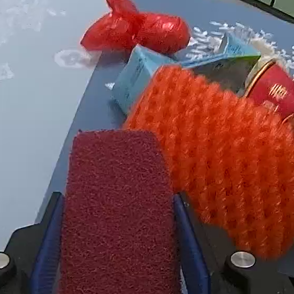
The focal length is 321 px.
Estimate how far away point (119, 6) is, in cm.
27.8
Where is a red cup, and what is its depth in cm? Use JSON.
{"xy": [276, 93], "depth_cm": 18.1}
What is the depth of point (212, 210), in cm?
14.2
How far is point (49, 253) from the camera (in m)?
0.09
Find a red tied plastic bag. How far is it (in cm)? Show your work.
Pixel: (135, 30)
Opposite edges: (99, 18), (174, 52)
Span in pixels = √((174 - 99)² + (52 - 18)²) = 82 px
Real span ≈ 7.3 cm
Depth = focal length × real span / span in pixels = 321 × 7.3 / 82 = 28.6 cm
